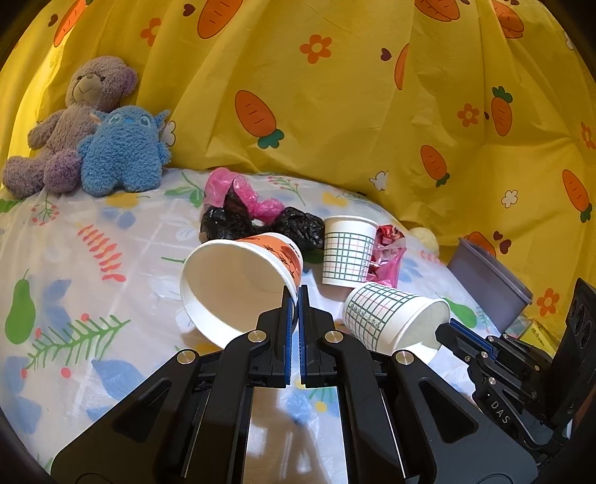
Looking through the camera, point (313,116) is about 469 millimeters away.
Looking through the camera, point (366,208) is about 525 millimeters away.
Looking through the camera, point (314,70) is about 417 millimeters away.
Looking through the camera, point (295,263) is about 142 millimeters away.
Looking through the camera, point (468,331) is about 129 millimeters away.
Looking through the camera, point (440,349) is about 220 millimeters away.
